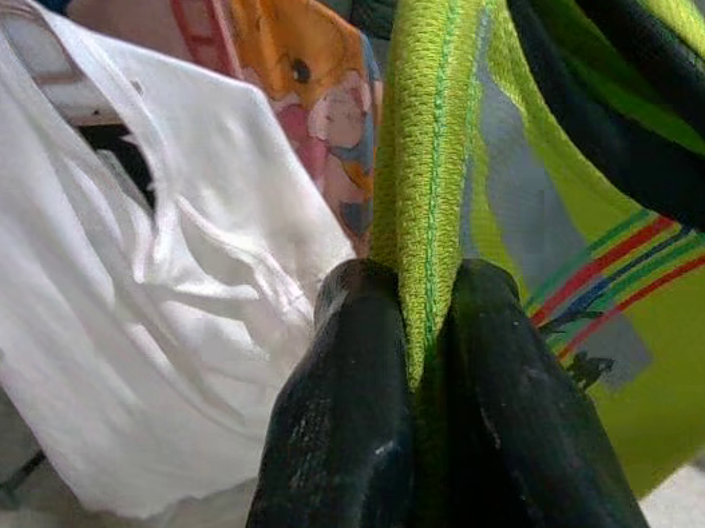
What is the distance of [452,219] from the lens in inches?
3.02

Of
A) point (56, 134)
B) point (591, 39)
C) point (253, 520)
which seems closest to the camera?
point (253, 520)

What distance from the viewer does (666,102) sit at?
0.12 m

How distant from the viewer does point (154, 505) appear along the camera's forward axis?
0.86 m

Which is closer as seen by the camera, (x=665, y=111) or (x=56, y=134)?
(x=665, y=111)

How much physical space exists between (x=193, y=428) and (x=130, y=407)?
3.41 inches

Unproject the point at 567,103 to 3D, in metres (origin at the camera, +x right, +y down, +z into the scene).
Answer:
(0.049, -0.037, 0.121)

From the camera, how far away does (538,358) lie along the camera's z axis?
6.5 cm

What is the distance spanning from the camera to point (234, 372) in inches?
25.85

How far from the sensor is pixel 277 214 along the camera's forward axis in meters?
0.56

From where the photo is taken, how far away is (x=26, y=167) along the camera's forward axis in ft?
1.68

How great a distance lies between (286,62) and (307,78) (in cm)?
2.8

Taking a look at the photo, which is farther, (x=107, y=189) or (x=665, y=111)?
(x=107, y=189)

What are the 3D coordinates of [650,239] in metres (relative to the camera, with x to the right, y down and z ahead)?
(0.080, -0.006, 0.142)

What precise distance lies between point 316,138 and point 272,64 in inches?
3.74

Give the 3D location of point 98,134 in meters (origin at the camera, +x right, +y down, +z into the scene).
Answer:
(-0.236, -0.121, 0.511)

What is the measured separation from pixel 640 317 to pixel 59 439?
741mm

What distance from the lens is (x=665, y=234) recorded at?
14.0 centimetres

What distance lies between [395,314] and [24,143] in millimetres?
536

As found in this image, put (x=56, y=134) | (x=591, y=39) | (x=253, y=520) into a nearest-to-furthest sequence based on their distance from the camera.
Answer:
(x=253, y=520) < (x=591, y=39) < (x=56, y=134)

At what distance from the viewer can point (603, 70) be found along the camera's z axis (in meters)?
0.12

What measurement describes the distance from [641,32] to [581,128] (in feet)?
0.08

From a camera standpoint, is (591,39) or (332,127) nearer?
(591,39)
